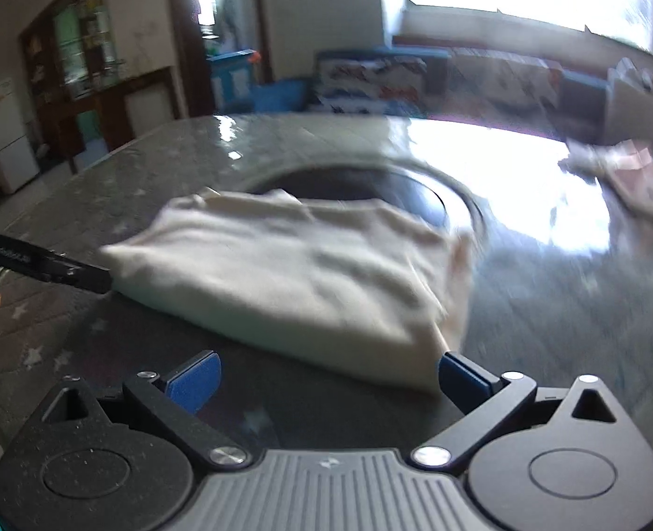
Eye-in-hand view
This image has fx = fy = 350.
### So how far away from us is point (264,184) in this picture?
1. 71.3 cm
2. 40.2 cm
2

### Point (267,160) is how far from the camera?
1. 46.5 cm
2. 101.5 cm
1

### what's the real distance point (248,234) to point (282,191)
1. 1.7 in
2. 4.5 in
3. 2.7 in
2

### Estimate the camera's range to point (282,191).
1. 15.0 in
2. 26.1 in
1

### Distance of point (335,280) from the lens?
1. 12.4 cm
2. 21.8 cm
2

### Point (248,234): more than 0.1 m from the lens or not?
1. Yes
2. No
1

